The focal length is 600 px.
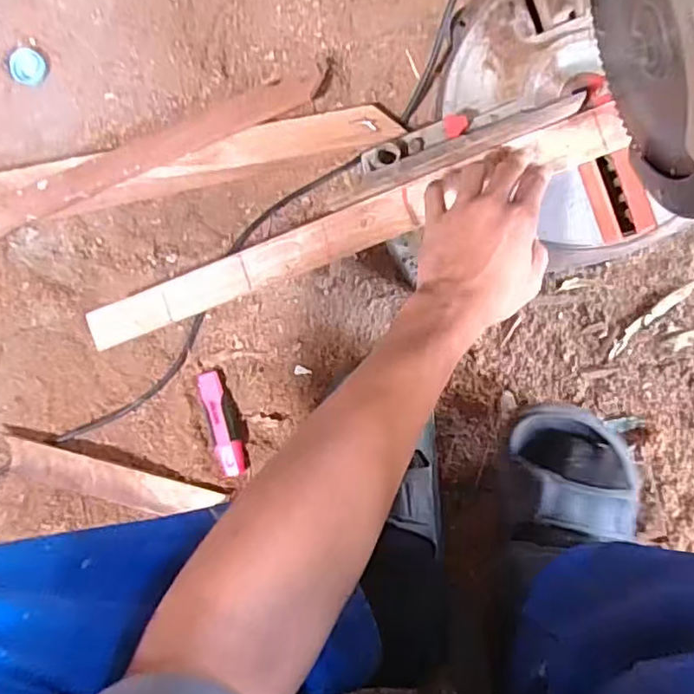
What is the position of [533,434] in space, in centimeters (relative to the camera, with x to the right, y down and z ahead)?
(15.4, 7.2, 49.6)

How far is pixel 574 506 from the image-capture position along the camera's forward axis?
18.77 inches

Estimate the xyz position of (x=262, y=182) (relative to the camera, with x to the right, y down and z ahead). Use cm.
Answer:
(-8.2, -15.9, 58.4)

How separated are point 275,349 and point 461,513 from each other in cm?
23.3

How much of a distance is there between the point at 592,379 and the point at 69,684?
453 millimetres

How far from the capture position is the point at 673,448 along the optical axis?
0.52 meters

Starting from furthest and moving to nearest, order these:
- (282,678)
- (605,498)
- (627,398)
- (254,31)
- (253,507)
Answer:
(254,31)
(627,398)
(605,498)
(253,507)
(282,678)

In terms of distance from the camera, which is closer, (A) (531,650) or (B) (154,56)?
(A) (531,650)

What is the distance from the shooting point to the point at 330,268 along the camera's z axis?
0.58 m

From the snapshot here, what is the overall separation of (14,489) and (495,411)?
506mm

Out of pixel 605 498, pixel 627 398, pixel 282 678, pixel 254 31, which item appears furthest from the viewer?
pixel 254 31

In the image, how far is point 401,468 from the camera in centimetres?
33.0

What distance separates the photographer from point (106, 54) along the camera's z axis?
0.59m

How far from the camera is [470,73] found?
504 mm

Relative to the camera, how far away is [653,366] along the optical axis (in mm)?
525

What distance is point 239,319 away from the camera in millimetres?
596

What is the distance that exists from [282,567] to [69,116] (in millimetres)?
525

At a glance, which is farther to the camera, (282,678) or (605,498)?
(605,498)

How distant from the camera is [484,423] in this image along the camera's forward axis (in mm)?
553

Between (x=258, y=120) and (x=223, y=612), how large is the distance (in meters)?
0.46

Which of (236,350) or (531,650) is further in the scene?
(236,350)

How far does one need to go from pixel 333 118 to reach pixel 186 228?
0.18 meters

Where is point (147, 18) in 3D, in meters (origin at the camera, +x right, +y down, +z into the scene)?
(-0.194, -0.321, 0.588)
